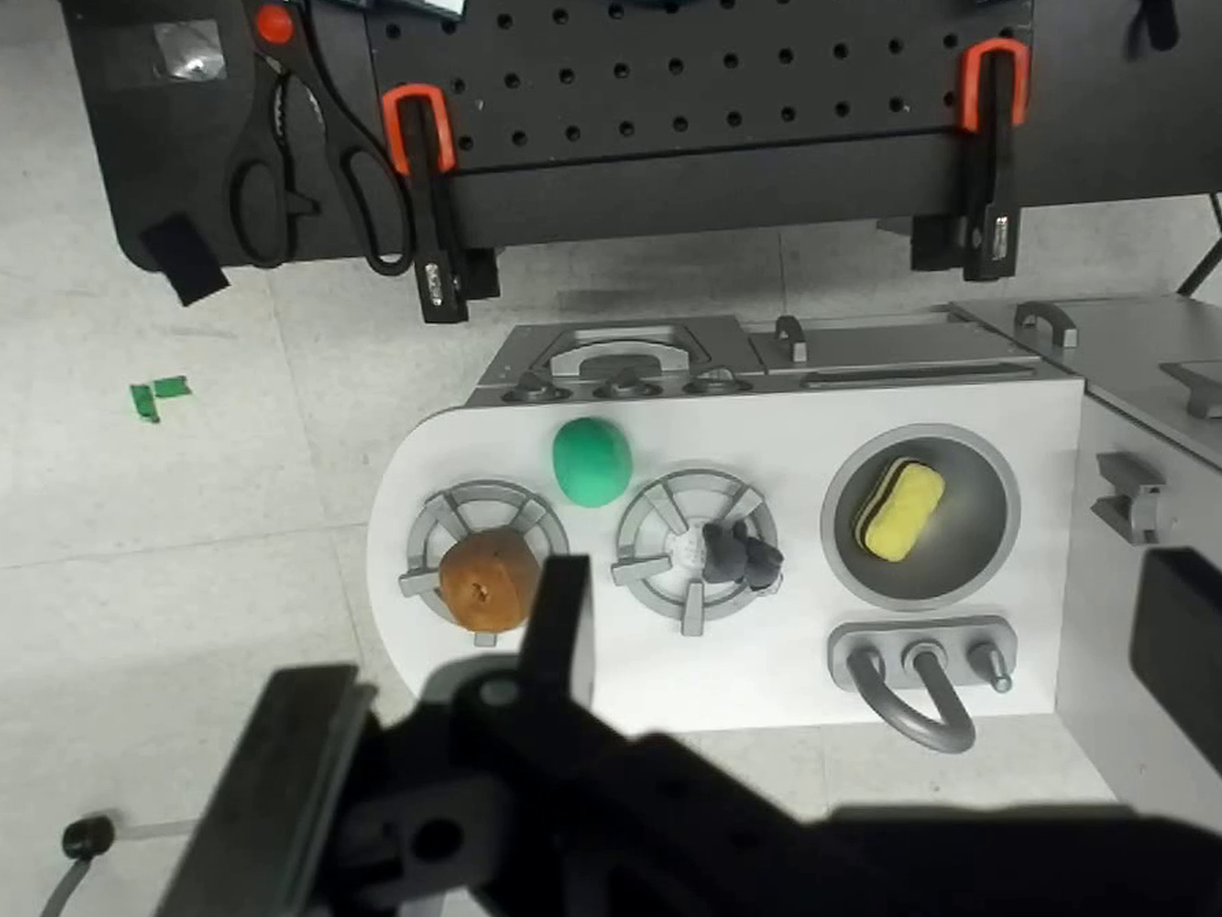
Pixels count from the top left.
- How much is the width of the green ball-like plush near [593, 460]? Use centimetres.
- About 6.1cm
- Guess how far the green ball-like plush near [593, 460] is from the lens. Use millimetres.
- About 768mm
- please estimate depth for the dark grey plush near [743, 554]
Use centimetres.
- About 82.0cm
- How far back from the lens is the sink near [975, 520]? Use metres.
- About 0.840m
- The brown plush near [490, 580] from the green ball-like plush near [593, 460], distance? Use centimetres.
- About 12.4cm
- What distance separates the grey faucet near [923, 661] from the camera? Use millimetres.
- About 838mm
